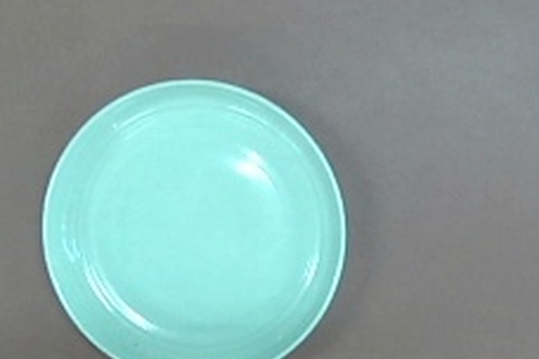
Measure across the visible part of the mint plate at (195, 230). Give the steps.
Physical span ≈ 20.0 cm
Edges: (41, 232), (346, 232)
Span in pixels = 346 - 41 = 305 px
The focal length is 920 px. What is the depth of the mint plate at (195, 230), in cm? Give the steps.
Depth = focal length * physical span / span in pixels = 920 * 20.0 / 305 = 60.3 cm
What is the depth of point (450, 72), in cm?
60.4
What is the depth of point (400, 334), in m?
0.629
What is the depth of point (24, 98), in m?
0.609
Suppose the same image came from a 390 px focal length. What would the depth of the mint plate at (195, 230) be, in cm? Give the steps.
Depth = focal length * physical span / span in pixels = 390 * 20.0 / 305 = 25.6 cm
